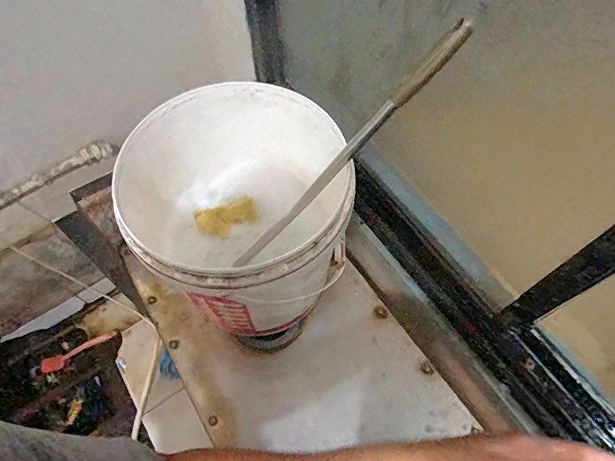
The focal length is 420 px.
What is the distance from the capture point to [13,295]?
47.36 inches

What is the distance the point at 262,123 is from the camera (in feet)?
2.207

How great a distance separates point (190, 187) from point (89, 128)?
444 mm

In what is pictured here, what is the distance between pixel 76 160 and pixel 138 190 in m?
0.455

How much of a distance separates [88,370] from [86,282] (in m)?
0.321

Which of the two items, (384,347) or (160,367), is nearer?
(384,347)

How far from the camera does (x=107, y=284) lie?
1.430 meters

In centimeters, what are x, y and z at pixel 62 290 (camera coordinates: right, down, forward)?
(-78.3, 19.2, 132.0)

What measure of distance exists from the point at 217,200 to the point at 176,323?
0.234 meters

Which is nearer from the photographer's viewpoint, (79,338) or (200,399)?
(200,399)

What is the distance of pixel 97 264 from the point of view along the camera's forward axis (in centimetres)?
126.8

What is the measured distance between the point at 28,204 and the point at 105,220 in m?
0.206

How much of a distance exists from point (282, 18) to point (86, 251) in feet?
2.924

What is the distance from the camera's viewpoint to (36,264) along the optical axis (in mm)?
1163

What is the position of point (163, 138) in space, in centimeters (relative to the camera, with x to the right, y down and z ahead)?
(-22.2, -14.1, 64.1)

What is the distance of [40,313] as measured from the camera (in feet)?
4.373

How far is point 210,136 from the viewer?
26.96 inches

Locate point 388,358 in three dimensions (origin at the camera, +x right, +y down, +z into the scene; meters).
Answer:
(0.139, 0.219, 0.727)

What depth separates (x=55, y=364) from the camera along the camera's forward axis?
1426 mm

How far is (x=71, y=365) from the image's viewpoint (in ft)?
4.710

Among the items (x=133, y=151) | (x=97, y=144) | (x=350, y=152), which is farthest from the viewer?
(x=97, y=144)

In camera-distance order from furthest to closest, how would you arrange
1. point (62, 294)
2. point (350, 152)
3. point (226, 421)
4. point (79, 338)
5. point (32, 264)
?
point (79, 338)
point (62, 294)
point (32, 264)
point (226, 421)
point (350, 152)

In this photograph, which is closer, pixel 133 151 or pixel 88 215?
pixel 133 151
